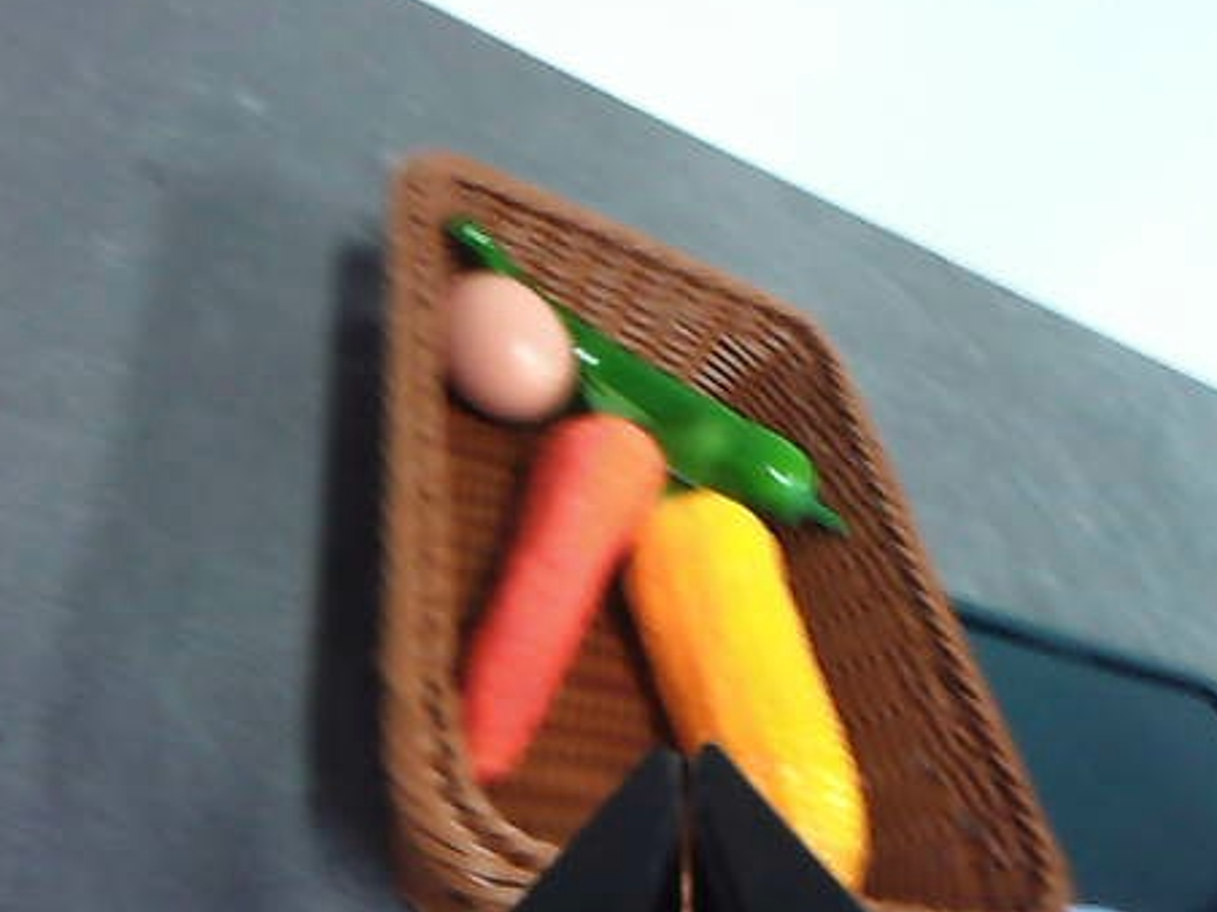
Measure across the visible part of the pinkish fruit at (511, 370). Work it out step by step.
True span ~ 5.0 cm
Edges: (511, 279), (511, 422)
Span in the image = 422 - 279 = 143 px
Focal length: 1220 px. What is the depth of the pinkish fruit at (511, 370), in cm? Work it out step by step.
Depth = focal length * true span / span in the image = 1220 * 5.0 / 143 = 42.7 cm
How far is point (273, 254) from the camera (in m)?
0.464
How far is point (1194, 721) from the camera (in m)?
0.593
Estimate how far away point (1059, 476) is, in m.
0.734
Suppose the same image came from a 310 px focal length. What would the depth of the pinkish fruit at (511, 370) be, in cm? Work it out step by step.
Depth = focal length * true span / span in the image = 310 * 5.0 / 143 = 10.8 cm
